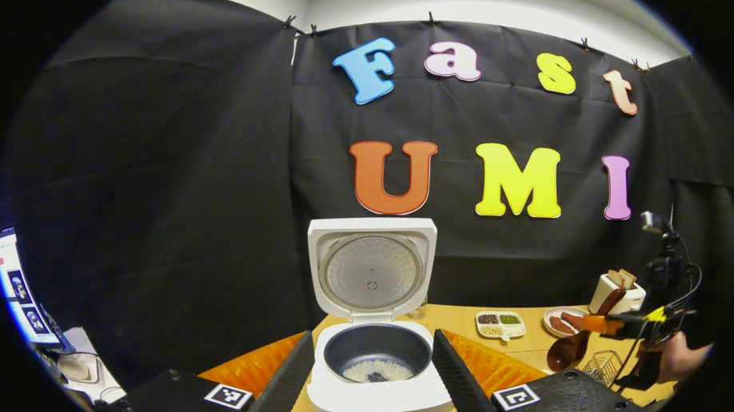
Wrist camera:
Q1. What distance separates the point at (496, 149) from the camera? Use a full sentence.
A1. By my estimate, the point at (496, 149) is 76.8 centimetres from the camera.

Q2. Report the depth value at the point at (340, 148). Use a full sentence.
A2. The point at (340, 148) is at a depth of 89.7 centimetres.

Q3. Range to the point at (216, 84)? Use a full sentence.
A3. The point at (216, 84) sits 62.4 centimetres from the camera.

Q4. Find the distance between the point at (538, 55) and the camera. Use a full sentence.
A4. The point at (538, 55) is at a depth of 67.0 centimetres.

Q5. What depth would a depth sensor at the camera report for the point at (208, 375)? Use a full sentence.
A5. The range from the camera to the point at (208, 375) is 7.2 centimetres.

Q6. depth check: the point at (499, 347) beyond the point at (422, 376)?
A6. yes

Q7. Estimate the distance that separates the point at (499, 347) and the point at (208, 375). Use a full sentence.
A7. As the crow flies, the point at (499, 347) to the point at (208, 375) is 64.8 centimetres.

